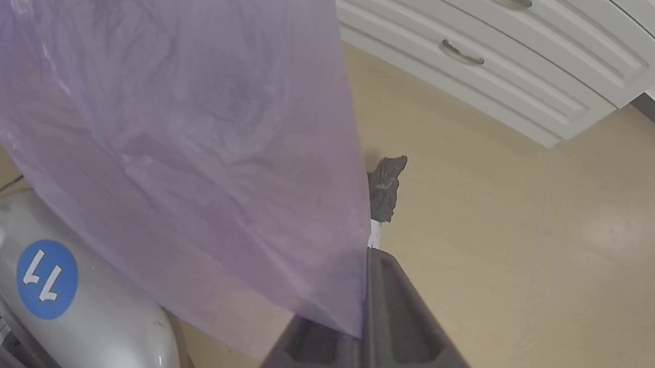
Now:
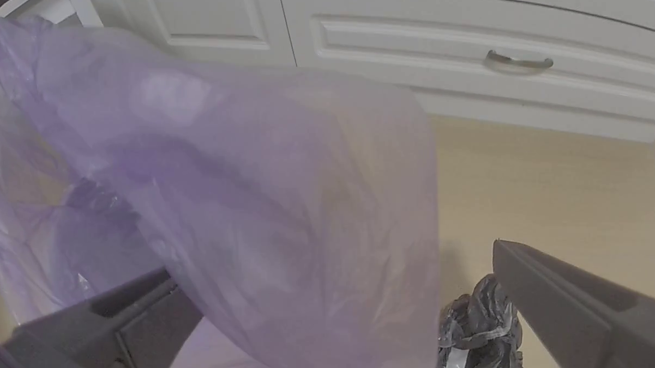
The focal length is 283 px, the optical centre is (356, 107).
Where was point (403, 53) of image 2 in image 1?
[389, 20]
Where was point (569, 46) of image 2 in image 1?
[498, 56]
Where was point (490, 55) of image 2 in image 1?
[444, 42]
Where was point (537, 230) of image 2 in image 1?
[435, 164]
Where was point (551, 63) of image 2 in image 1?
[482, 62]
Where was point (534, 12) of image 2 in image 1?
[480, 26]
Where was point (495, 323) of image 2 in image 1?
[382, 183]
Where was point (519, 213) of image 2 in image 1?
[427, 150]
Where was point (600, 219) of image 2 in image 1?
[481, 176]
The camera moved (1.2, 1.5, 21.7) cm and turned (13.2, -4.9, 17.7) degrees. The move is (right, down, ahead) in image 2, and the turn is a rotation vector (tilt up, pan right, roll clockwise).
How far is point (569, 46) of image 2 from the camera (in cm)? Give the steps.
Same point in image 1: (498, 56)
Lens distortion: too large to triangulate
Estimated depth ≈ 37.3 cm
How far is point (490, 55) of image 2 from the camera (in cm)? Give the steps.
Same point in image 1: (444, 42)
Lens distortion: too large to triangulate
Estimated depth ≈ 42.3 cm
